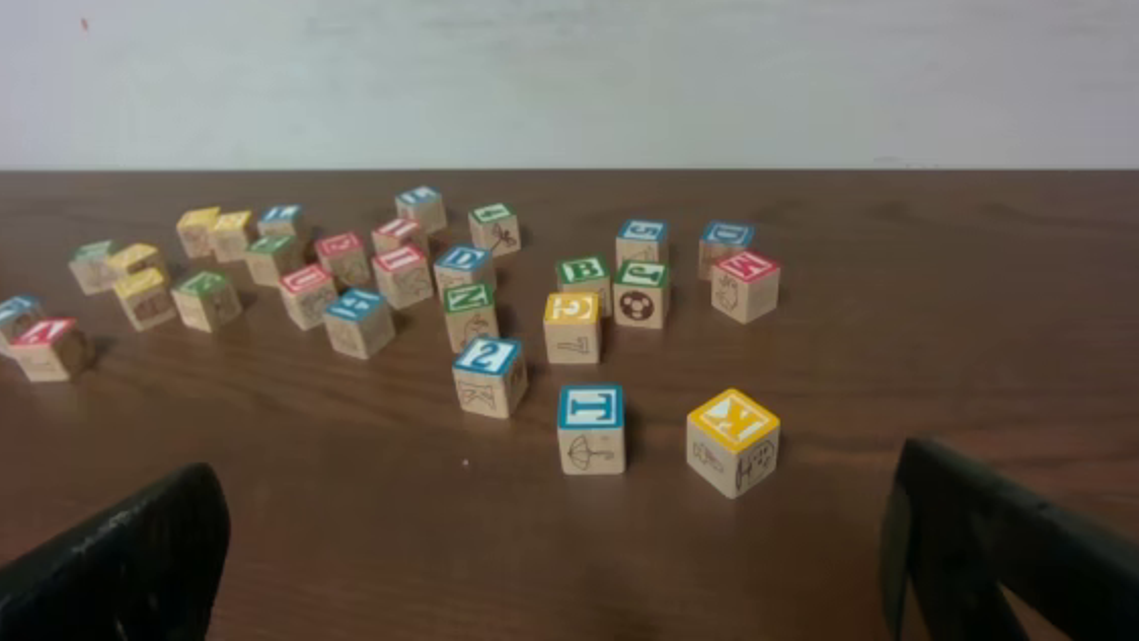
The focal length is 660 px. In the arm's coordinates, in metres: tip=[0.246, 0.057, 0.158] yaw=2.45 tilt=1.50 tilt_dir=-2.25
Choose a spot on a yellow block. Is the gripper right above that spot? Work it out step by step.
Yellow block: pixel (732, 441)
Where the gripper would land: below the image
Gap right in the image ≈ 0.067 m
Gap up in the image ≈ 0.149 m
Image right, in the arm's axes = (cos(yaw), sin(yaw)) = (cos(2.45), sin(2.45)) = (-0.770, 0.638)
Image up, in the arm's axes = (-sin(yaw), cos(yaw)) = (-0.638, -0.770)
Move = gap right × image right + gap up × image up = 0.067 × (-0.770, 0.638) + 0.149 × (-0.638, -0.770) = (-0.147, -0.072) m
Target = tip + move = (0.246, 0.057) + (-0.147, -0.072) = (0.099, -0.015) m
Distance to move = √((-0.147)² + (-0.072)²) = 0.164 m
Lined up (within 0.02 m)? 0.164 ≥ 0.02, so no
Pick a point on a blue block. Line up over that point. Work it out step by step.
Blue block: pixel (592, 418)
Where the gripper would land: below the image
Gap right in the image ≈ 0.007 m
Gap up in the image ≈ 0.168 m
Image right, in the arm's axes = (cos(yaw), sin(yaw)) = (cos(2.45), sin(2.45)) = (-0.770, 0.638)
Image up, in the arm's axes = (-sin(yaw), cos(yaw)) = (-0.638, -0.770)
Move = gap right × image right + gap up × image up = 0.007 × (-0.770, 0.638) + 0.168 × (-0.638, -0.770) = (-0.113, -0.125) m
Target = tip + move = (0.246, 0.057) + (-0.113, -0.125) = (0.133, -0.068) m
Distance to move = √((-0.113)² + (-0.125)²) = 0.169 m
Lined up to begin with (within 0.02 m)? 0.169 ≥ 0.02, so no
